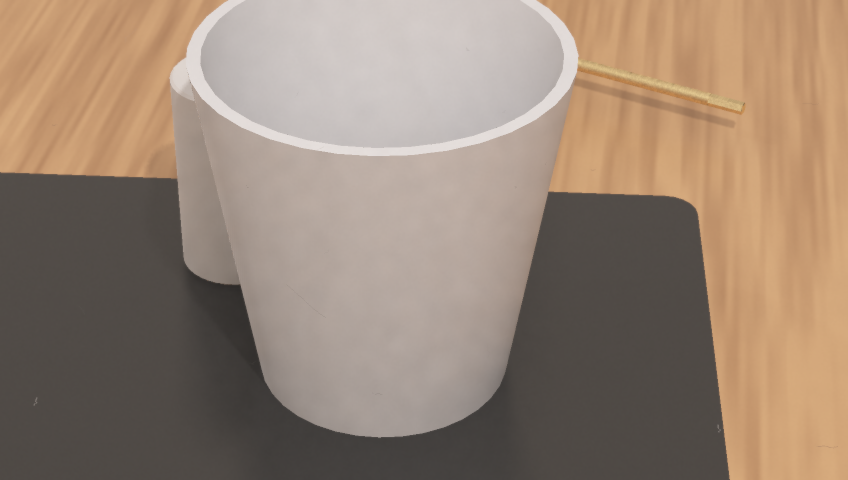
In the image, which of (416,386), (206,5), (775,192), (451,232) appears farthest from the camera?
(206,5)

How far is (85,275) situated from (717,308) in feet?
0.516

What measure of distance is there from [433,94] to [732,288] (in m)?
0.092

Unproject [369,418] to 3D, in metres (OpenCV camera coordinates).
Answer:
(-0.012, 0.040, 0.421)

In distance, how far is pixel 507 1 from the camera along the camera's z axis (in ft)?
1.395

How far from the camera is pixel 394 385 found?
1.358 feet

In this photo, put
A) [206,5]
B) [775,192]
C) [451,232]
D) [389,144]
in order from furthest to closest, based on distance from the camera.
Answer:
[206,5] → [775,192] → [389,144] → [451,232]

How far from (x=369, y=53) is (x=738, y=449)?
124 millimetres

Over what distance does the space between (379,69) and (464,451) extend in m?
0.092

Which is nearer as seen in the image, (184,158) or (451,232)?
(451,232)

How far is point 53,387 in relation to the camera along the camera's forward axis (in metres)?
0.439

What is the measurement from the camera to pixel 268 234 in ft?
1.292

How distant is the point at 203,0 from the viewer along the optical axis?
59.8cm

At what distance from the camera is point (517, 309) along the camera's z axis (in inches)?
16.79

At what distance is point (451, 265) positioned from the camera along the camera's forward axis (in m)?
0.393

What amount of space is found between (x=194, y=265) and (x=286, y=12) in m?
0.077

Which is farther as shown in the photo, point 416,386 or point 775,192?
point 775,192

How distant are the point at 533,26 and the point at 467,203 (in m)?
0.057

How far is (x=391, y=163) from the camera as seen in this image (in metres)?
0.370

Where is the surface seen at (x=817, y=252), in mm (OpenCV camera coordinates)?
(101, 3, 487)

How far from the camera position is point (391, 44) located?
44.2cm

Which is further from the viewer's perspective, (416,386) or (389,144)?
(389,144)

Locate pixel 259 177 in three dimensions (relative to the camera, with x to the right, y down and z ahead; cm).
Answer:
(-3.3, -1.3, 38.3)
